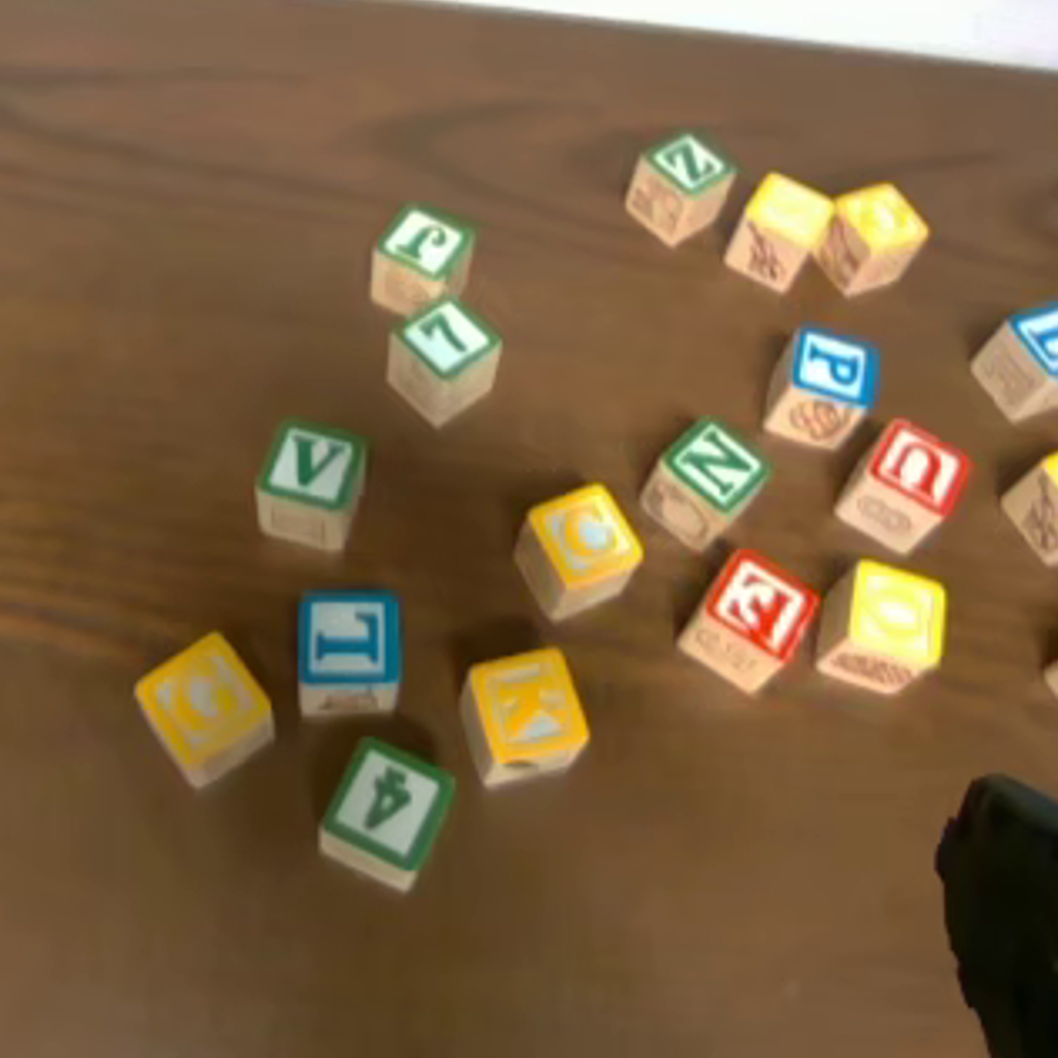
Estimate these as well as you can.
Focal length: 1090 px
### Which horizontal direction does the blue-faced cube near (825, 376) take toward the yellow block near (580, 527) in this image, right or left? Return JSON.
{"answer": "left"}

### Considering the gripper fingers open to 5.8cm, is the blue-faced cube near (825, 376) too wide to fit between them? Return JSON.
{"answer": false}

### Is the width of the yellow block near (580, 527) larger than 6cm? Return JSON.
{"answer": false}

